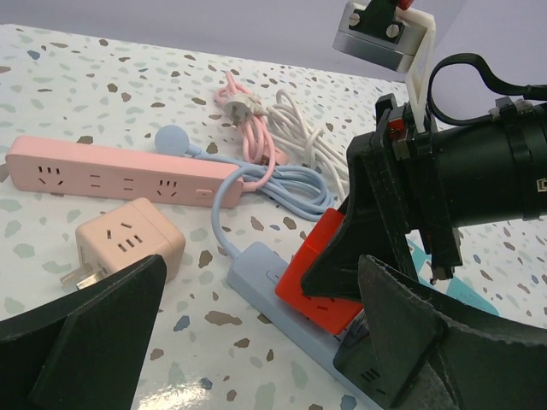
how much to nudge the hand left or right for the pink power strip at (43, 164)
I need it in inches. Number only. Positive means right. -7.4
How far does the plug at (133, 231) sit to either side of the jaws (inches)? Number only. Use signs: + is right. -3.8
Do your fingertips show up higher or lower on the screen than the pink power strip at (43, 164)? lower
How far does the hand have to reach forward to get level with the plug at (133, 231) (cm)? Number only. 6.8
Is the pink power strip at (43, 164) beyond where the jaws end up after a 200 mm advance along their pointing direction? no
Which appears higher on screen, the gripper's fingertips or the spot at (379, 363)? the gripper's fingertips
